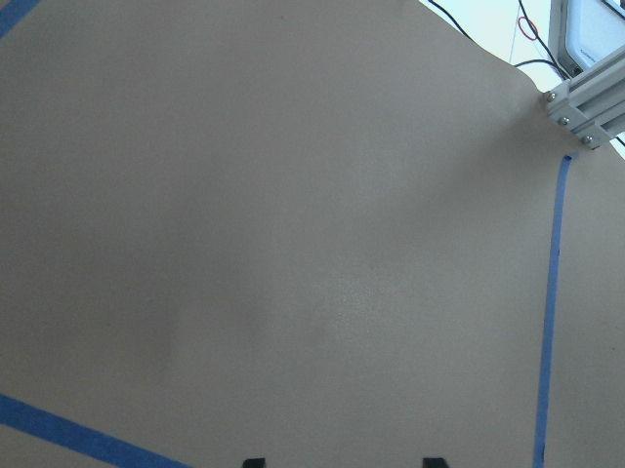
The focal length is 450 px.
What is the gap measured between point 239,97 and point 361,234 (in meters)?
0.115

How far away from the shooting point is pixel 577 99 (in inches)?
15.76

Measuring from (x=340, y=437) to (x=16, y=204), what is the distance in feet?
0.649

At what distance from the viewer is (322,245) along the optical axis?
27.7 centimetres

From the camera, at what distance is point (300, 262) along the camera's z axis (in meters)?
0.266

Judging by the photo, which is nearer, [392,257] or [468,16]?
[392,257]

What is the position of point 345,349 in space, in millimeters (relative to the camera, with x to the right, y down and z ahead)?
(18, 65, 261)

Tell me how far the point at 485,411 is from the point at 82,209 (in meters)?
0.265

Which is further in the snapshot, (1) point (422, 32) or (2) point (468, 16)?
(2) point (468, 16)

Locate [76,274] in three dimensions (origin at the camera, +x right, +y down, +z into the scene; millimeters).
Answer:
(-110, 18, 212)

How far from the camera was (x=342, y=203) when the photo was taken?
0.962 feet

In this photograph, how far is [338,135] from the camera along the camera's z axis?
12.21 inches

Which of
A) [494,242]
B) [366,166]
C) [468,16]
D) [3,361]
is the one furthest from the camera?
[468,16]

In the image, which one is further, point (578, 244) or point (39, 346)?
point (578, 244)

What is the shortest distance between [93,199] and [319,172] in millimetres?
134

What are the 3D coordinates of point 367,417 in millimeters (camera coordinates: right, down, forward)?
(30, 101, 253)

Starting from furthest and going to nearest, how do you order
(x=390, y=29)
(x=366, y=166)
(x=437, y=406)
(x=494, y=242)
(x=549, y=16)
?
(x=549, y=16) → (x=390, y=29) → (x=494, y=242) → (x=366, y=166) → (x=437, y=406)

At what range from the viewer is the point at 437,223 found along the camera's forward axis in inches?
12.77

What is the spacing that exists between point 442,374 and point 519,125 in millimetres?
246

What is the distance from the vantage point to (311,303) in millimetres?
261

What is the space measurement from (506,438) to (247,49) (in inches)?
11.94

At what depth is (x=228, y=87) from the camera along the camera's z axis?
28.3 centimetres

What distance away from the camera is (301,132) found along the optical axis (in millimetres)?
297
